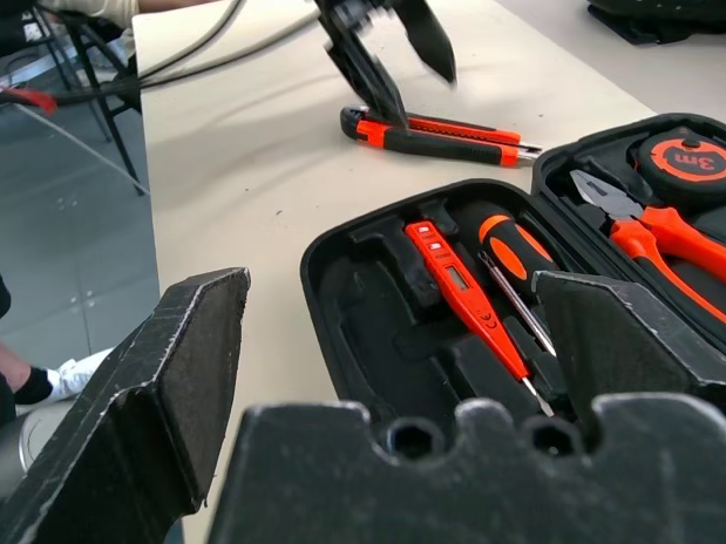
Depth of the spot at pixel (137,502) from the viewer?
5.9 cm
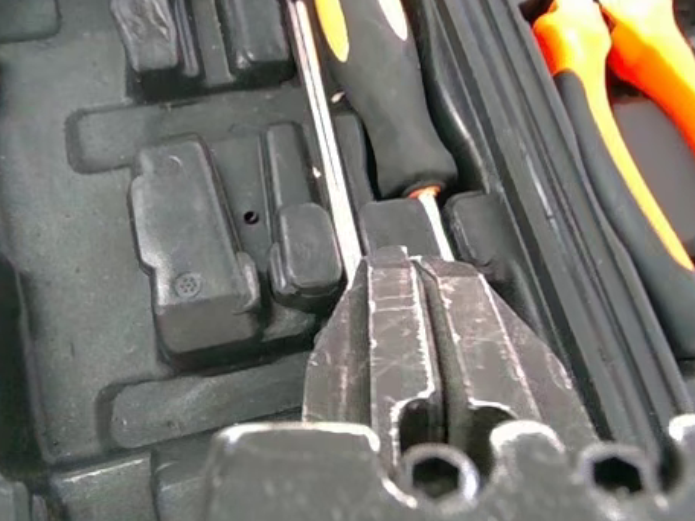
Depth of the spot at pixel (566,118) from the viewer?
14.6 cm
